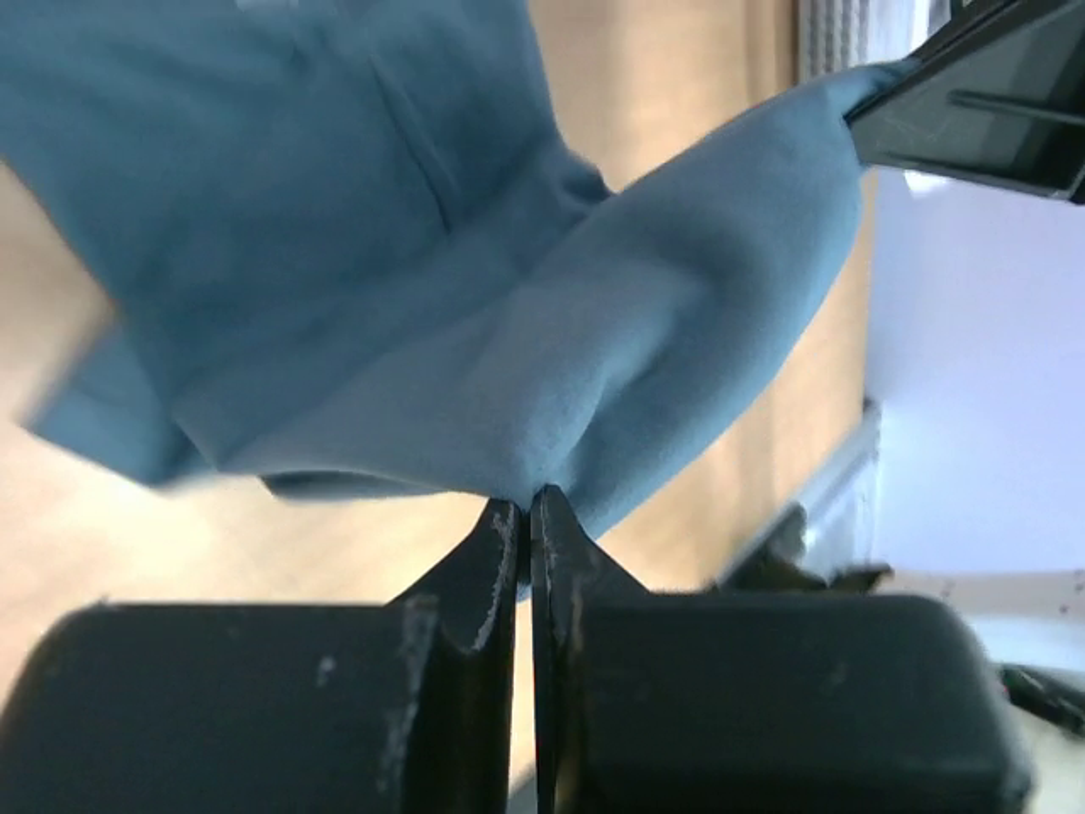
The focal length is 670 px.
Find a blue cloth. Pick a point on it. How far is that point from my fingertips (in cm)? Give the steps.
Where the fingertips would meet: at (529, 492), depth ≈ 14.9 cm
Blue cloth: at (378, 289), depth ≈ 28.1 cm
Forward = object depth - fingertip depth = 28.1 - 14.9 = 13.2 cm
Right of the fingertips ≈ -6.6 cm
Down from the fingertips ≈ -7.0 cm
Distance = sqrt(forward^2 + right^2 + down^2) = sqrt(13.2^2 + (-6.6)^2 + (-7.0)^2) = 16.3 cm
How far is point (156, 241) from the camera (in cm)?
23.7
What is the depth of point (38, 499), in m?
0.236
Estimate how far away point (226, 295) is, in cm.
25.5
